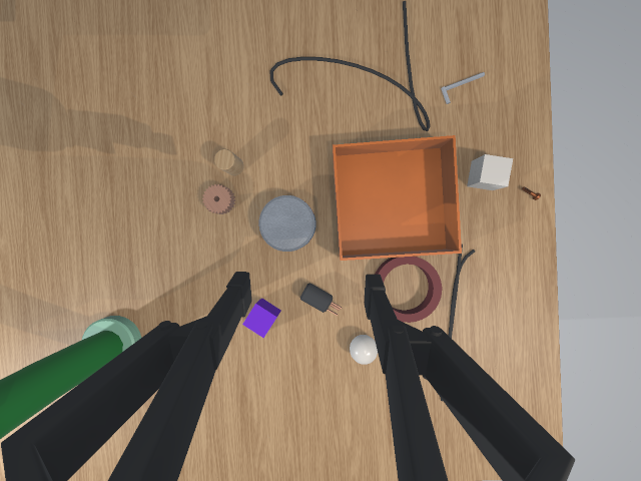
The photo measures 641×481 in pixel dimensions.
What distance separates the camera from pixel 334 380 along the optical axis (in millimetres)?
472

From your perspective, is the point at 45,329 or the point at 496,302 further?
the point at 45,329

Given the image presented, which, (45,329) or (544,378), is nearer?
(544,378)

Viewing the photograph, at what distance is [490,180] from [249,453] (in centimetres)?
57.0

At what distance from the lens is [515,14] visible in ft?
1.47

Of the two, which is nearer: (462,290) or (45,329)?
(462,290)

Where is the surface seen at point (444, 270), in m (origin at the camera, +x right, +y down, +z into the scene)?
(0.196, 0.047, 0.461)

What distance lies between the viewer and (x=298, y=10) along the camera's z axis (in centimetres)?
46.0

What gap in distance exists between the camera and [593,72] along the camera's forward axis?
1.07 meters

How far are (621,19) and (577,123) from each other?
15.85 inches

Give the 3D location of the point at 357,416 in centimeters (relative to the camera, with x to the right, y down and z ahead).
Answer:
(5.9, 28.5, 47.2)

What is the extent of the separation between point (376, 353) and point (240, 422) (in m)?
0.26

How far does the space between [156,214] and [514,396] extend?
0.65 meters

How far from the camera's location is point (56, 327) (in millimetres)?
489

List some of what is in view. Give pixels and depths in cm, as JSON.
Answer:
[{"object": "charger", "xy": [318, 299], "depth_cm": 44.3}, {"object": "ball", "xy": [364, 349], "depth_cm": 42.8}, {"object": "can", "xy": [286, 223], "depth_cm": 43.4}, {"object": "block", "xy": [261, 317], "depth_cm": 43.6}, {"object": "cylinder", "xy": [228, 162], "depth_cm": 42.3}, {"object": "bin", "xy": [397, 198], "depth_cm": 45.8}]

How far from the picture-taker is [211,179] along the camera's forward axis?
472mm

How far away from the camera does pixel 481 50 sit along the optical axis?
45.0 cm

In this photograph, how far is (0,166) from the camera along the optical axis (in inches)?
19.15
